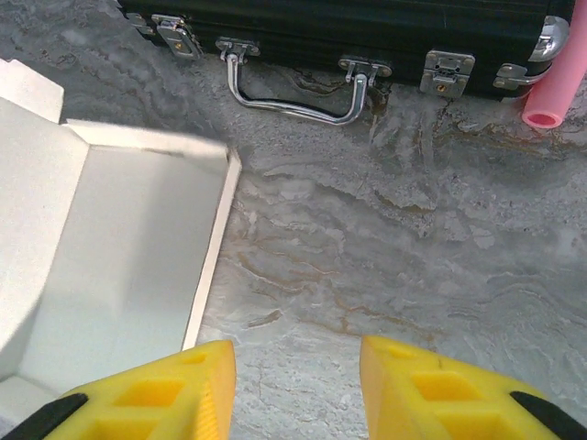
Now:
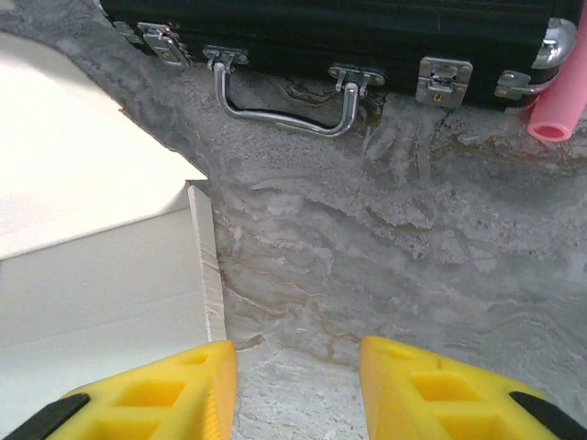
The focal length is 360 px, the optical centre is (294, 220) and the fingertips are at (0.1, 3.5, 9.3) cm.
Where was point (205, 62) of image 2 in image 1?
[217, 54]
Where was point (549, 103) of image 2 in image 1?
[543, 93]
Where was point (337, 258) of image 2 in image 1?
[348, 239]
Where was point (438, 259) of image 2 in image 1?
[442, 238]
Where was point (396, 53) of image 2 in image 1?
[403, 46]
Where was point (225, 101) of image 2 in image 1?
[237, 91]
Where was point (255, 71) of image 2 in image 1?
[265, 62]
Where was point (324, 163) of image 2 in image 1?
[333, 150]
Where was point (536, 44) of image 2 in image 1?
[533, 39]
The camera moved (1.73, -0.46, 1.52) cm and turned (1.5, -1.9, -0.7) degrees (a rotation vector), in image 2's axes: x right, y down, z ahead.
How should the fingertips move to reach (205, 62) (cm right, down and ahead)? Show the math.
Same point in image 1: (217, 54)
Lens distortion: small
Without the rotation = (217, 54) rotated by (-1.5, 1.9, 0.7) degrees = (232, 65)
Parallax in x = 232 - 205 = 27 px
Pixels from centre = 232 - 294 = -62 px
Depth = (focal length · move right - pixels from centre · move ahead) / parallax = (360 · 1.73 - (-62) · 1.52) / 27 = (622.8 - (-94.24)) / 27 = 717.04 / 27 = 26.6 cm
Right of the camera = (x - centre x) · depth / focal length = (205 - 294) · 26.6 / 360 = -6.6 cm
Down from the camera = (y - centre y) · depth / focal length = (62 - 220) · 26.6 / 360 = -11.7 cm
From the fingertips = (right, down, depth) - fingertips = (-6.6, -11.7, 26.6) - (0.1, 3.5, 9.3) = (-6.7, -15.2, 17.3) cm
Between the fingers? no
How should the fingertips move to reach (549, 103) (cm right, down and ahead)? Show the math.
Same point in image 1: (543, 93)
Lens distortion: small, but there's too little parallax to triangulate reliably
Estimated depth ≈ 19.4 cm
Right of the camera ≈ 14.0 cm
Down from the camera ≈ -6.4 cm
From the fingertips = (right, down, depth) - fingertips = (14.0, -6.4, 19.4) - (0.1, 3.5, 9.3) = (13.9, -9.9, 10.1) cm
Between the fingers? no
